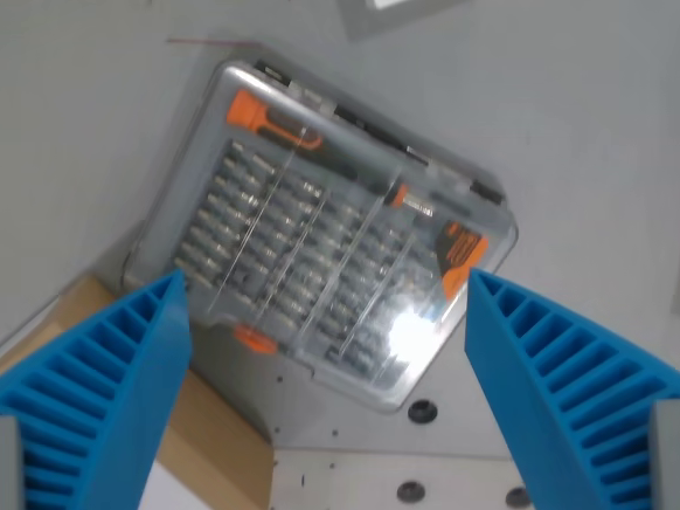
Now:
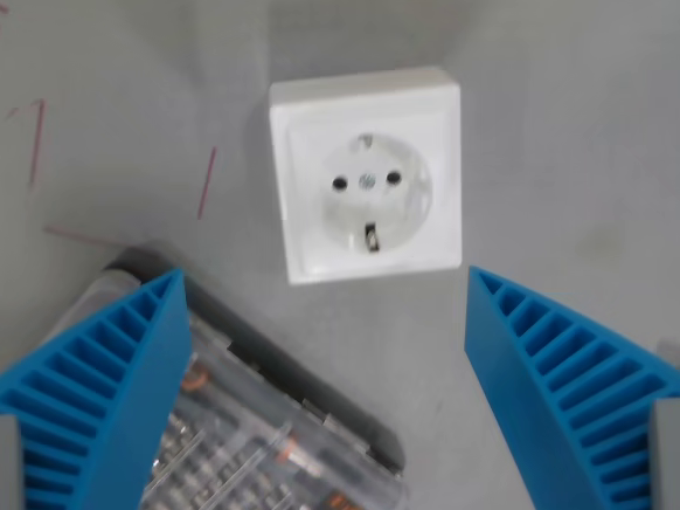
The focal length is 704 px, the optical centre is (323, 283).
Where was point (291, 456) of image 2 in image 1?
[405, 200]
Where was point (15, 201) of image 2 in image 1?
[140, 21]
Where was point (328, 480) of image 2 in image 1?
[442, 214]
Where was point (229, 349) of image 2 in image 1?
[335, 112]
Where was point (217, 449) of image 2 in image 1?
[342, 206]
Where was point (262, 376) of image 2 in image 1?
[366, 131]
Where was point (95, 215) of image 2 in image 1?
[204, 19]
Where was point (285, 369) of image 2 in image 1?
[385, 130]
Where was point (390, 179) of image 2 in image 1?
out of view
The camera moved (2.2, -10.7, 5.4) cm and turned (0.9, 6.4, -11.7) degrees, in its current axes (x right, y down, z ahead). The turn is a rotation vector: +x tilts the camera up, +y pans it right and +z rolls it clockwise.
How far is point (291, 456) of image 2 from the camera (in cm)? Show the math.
Match in image 1: (405, 200)
Lens distortion: small
With the camera's turn undone = (405, 200) rotated by (-0.9, -6.4, 11.7) degrees = (340, 222)
Parallax in y = 222 - 456 = -234 px
Pixels from centre = 222 - 283 = -61 px
Depth = (focal length * move down - pixels from centre * move ahead) / parallax = (704 * (-10.7) - (-61) * 5.4) / (-234) = (-7532.8 - (-329.4)) / (-234) = -7203.4 / (-234) = 30.8 cm
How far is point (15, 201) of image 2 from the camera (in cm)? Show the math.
Match in image 1: (140, 21)
Lens distortion: small
With the camera's turn undone = (140, 21) rotated by (-0.9, -6.4, 11.7) degrees = (114, -15)
Parallax in y = -15 - 201 = -216 px
Pixels from centre = -15 - 283 = -298 px
Depth = (focal length * move down - pixels from centre * move ahead) / parallax = (704 * (-10.7) - (-298) * 5.4) / (-216) = (-7532.8 - (-1609.2)) / (-216) = -5923.6 / (-216) = 27.4 cm
